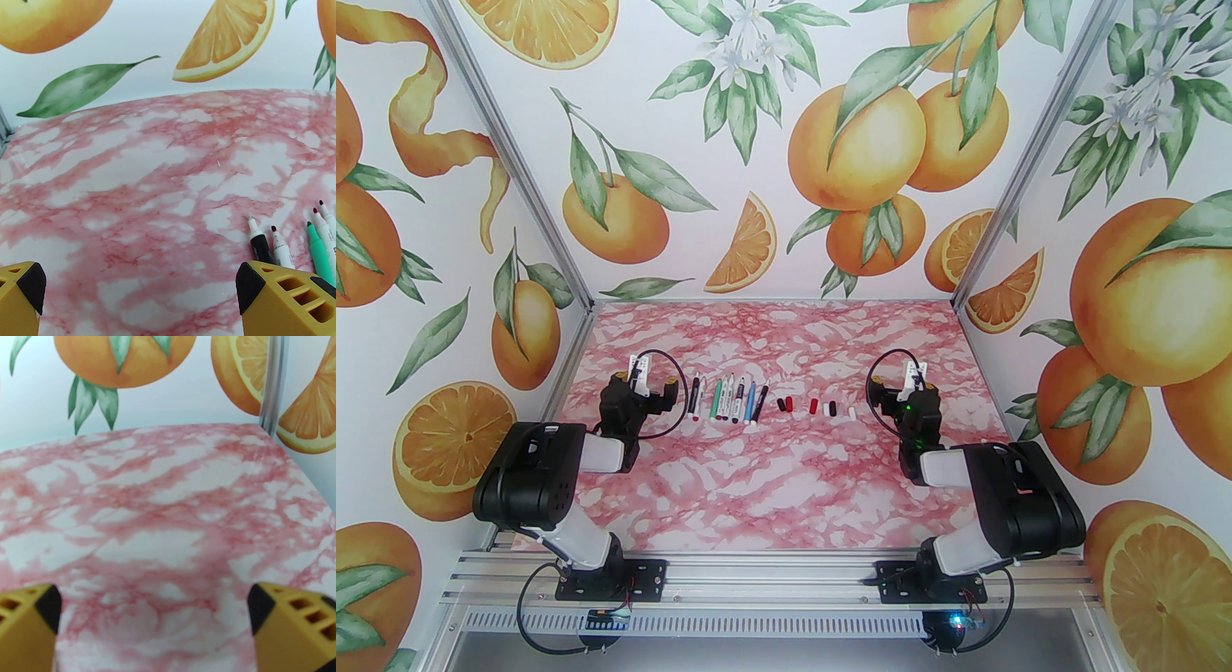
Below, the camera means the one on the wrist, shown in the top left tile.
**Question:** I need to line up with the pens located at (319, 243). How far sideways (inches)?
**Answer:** 6.7 inches to the right or so.

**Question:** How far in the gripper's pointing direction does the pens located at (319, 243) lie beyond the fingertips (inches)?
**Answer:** The pens located at (319, 243) is 1.0 inches ahead.

